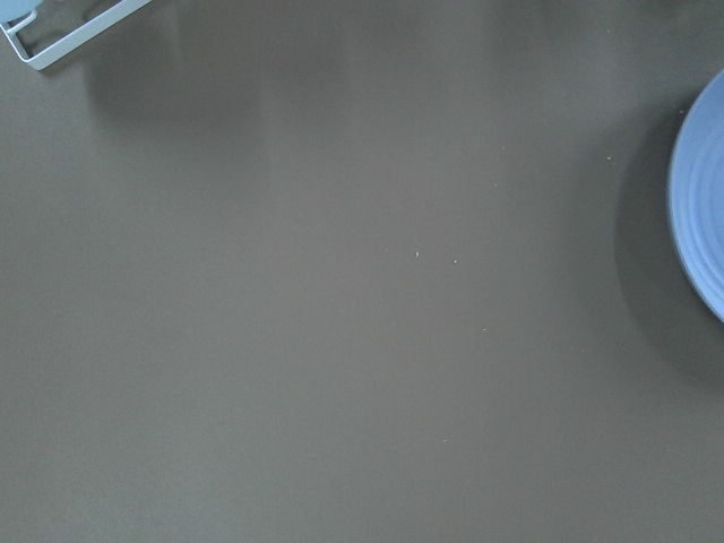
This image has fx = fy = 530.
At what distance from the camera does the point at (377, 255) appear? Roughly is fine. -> 14 inches.
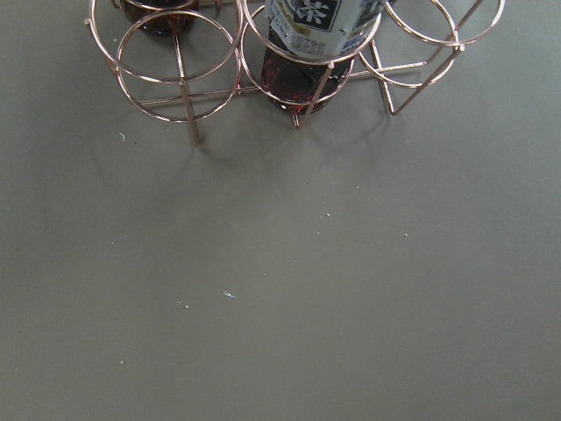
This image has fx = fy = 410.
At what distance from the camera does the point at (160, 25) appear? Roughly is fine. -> 13 inches.
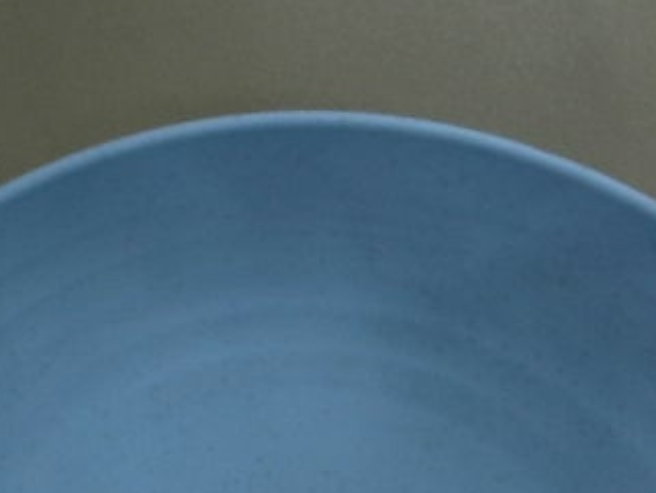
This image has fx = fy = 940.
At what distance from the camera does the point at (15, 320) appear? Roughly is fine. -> 7 inches.
